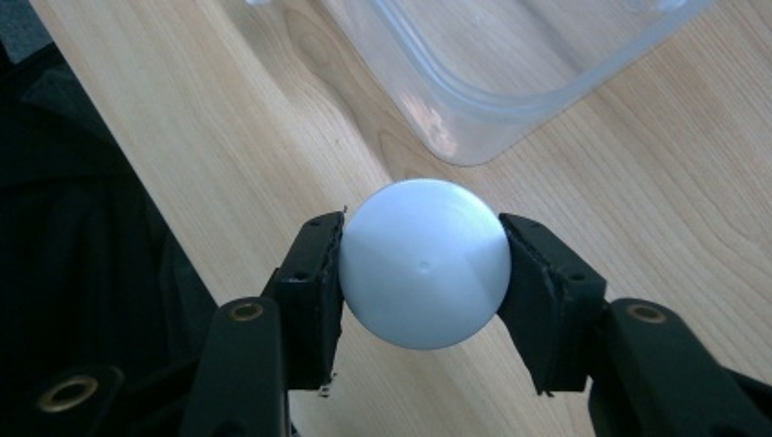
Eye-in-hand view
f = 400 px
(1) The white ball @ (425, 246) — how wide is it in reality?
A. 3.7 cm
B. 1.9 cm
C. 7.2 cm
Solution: A
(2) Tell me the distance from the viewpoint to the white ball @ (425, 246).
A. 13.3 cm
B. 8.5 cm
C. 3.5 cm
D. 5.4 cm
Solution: B
